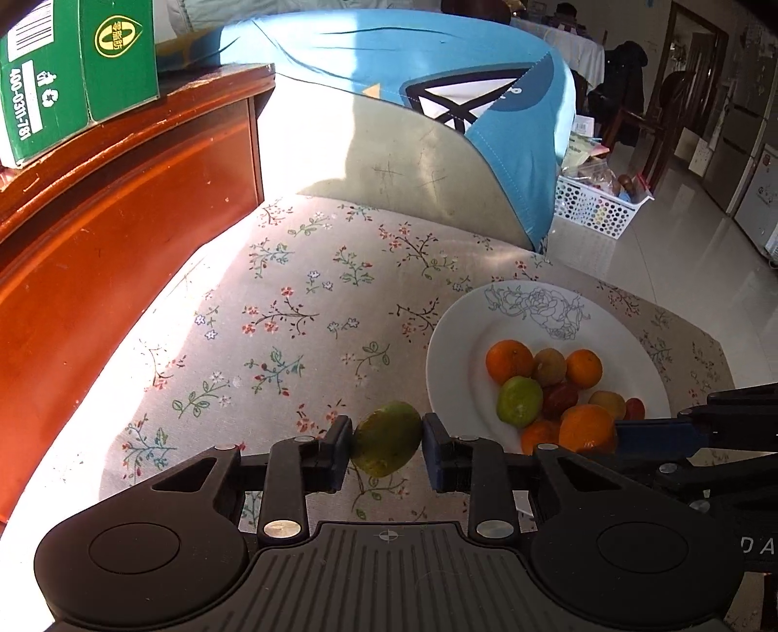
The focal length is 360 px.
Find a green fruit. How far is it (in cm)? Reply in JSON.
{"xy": [387, 437], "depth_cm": 13.1}
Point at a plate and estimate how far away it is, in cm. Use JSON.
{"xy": [530, 312], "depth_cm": 28.3}
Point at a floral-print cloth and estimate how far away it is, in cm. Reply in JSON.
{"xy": [306, 314], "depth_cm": 27.5}
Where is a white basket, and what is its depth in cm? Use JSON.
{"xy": [584, 205], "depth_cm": 103.1}
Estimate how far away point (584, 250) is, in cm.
101.8
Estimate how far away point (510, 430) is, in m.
0.22
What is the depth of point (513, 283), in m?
0.29
